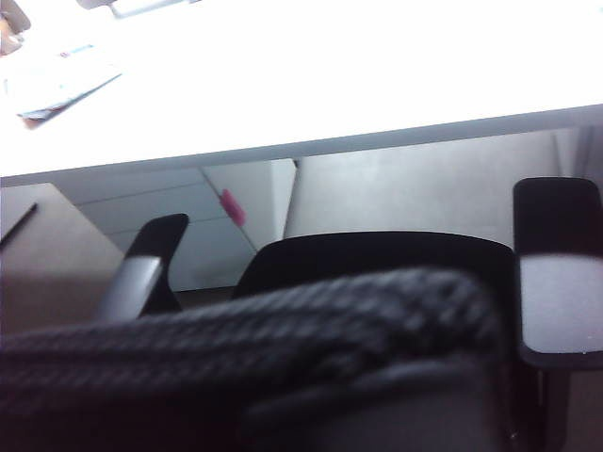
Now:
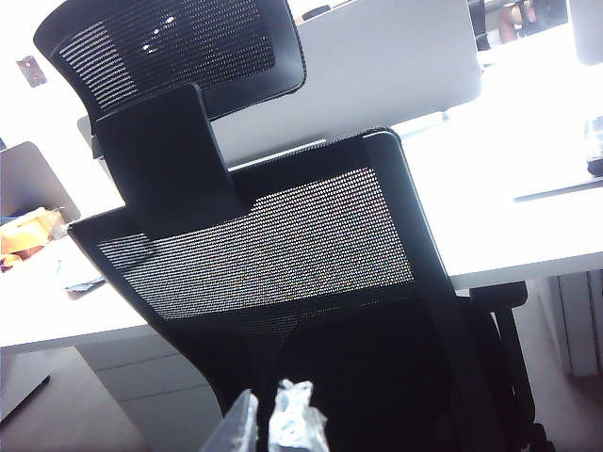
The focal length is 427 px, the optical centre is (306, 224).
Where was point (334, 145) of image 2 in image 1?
out of view
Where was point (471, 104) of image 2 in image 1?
out of view
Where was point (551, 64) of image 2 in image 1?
out of view
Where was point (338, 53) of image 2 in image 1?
out of view
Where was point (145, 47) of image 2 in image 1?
out of view
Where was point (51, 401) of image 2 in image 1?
[41, 229]
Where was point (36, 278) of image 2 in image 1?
out of view
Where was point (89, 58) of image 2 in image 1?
out of view
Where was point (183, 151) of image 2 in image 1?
out of view
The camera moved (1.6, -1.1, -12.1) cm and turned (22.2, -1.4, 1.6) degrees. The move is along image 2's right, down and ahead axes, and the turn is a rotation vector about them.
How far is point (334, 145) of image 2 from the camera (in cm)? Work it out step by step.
Same point in image 1: out of view, so can't triangulate
Depth: about 42.5 cm
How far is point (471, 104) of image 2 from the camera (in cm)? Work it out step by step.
Same point in image 1: out of view, so can't triangulate
Depth: about 112.4 cm
